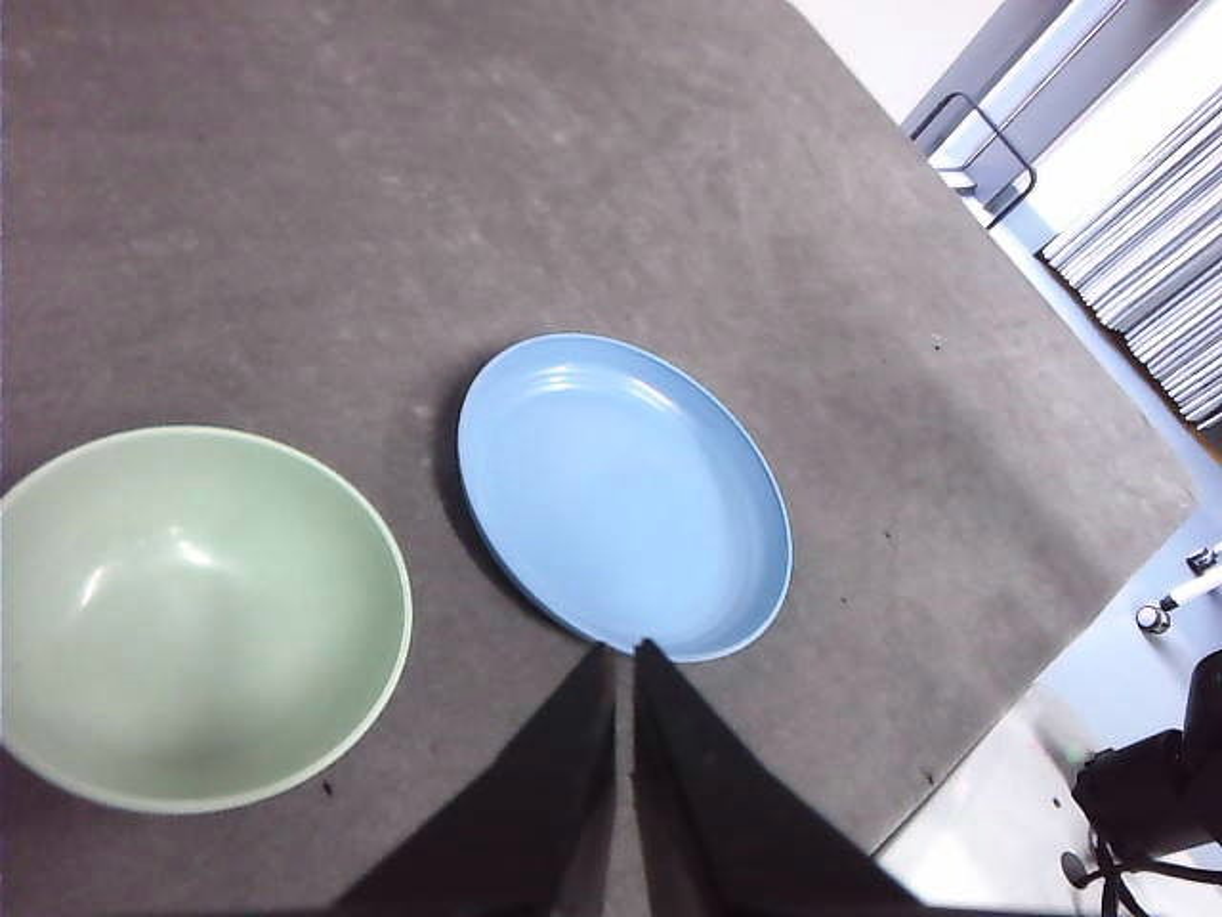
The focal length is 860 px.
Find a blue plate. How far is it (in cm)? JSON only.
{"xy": [621, 493], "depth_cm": 47.2}
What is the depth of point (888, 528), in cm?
58.6
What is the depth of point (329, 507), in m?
0.350
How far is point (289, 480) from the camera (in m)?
0.344
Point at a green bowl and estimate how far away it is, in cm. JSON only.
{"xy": [193, 612], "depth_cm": 33.7}
